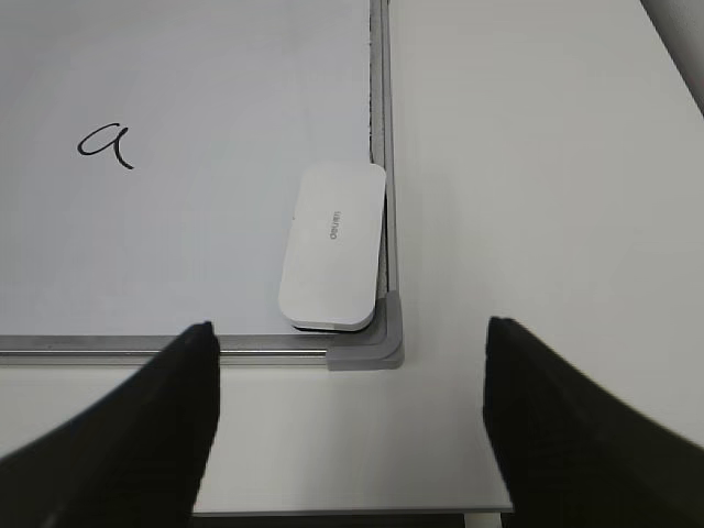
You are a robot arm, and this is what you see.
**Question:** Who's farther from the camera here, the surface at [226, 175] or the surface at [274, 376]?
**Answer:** the surface at [226, 175]

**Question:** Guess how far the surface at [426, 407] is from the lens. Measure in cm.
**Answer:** 30.7 cm

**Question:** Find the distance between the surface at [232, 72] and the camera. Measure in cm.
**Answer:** 48.7 cm

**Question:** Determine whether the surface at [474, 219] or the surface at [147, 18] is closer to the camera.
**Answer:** the surface at [474, 219]

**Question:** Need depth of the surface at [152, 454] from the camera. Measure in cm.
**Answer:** 8.4 cm

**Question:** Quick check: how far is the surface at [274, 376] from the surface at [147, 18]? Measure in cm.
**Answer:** 40.8 cm

